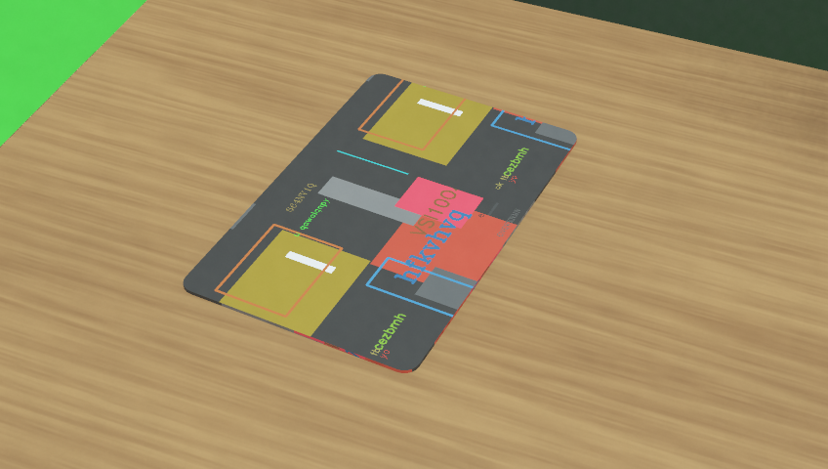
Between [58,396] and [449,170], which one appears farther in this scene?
[449,170]

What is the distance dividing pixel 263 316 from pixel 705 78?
132 millimetres

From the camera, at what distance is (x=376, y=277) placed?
1.034ft

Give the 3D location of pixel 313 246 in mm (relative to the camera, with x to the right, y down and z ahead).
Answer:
(-21, 3, 322)

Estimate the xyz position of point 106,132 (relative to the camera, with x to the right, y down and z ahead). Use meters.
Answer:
(-0.071, -0.024, 0.353)

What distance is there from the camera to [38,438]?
28.3 cm

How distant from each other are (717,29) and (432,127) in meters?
0.214

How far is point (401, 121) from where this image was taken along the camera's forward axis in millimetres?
355

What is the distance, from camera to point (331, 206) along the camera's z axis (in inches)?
13.08

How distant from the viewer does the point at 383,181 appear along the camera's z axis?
1.112ft

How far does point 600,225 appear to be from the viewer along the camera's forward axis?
0.330m

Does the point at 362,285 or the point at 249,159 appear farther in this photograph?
the point at 249,159

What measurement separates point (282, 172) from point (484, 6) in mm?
84

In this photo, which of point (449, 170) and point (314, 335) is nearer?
point (314, 335)

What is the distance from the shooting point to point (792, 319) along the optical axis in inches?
12.13

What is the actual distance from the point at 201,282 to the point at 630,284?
0.290 ft

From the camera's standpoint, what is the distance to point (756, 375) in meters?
0.296

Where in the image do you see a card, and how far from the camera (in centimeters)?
(384, 221), 32.9 centimeters
